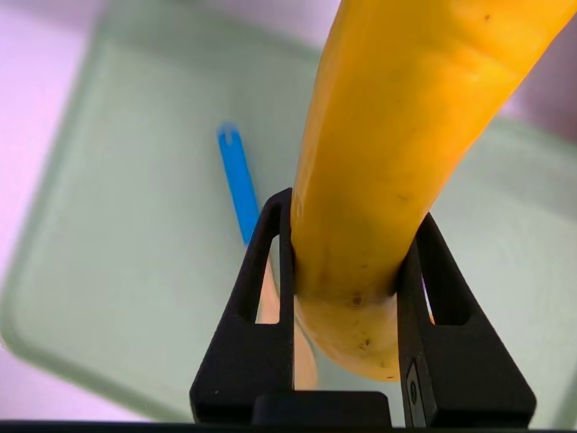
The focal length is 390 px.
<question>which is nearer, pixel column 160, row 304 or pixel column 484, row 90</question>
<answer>pixel column 484, row 90</answer>
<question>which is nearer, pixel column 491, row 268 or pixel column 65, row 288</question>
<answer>pixel column 491, row 268</answer>
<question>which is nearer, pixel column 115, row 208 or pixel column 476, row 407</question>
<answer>pixel column 476, row 407</answer>
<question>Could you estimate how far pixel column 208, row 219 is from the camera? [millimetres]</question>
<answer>267 mm</answer>
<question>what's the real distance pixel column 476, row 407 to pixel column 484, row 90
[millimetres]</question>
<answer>51 mm</answer>
